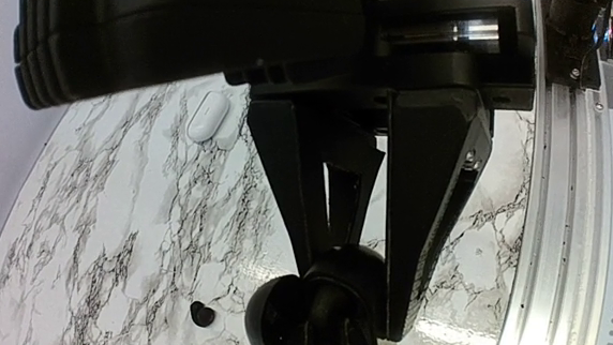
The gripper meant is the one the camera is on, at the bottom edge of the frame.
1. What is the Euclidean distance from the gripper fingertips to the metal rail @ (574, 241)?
0.280 m.
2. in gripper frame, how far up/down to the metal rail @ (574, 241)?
0.094 m down.
